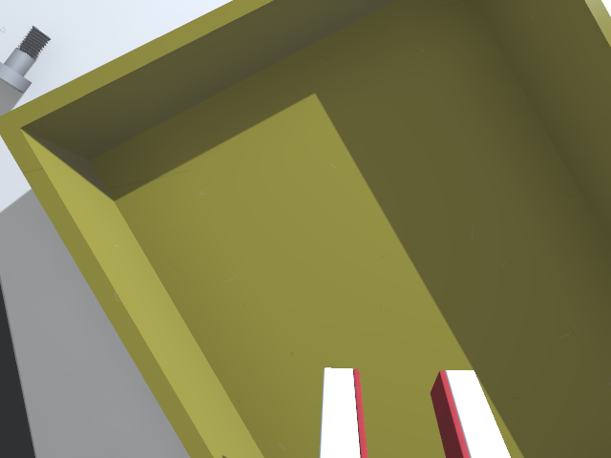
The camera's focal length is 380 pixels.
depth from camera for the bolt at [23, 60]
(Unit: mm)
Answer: Depth: 164 mm.
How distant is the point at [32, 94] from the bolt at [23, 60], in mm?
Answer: Best guess: 15 mm.
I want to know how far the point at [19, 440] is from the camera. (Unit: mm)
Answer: 590 mm, roughly.
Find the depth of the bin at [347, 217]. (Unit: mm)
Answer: About 182 mm.
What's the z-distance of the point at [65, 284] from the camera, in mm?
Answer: About 172 mm from the camera.
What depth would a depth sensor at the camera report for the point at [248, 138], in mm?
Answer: It's about 179 mm away.
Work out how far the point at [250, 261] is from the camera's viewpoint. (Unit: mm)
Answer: Depth: 177 mm.
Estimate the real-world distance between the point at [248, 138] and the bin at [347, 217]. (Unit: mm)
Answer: Roughly 60 mm.
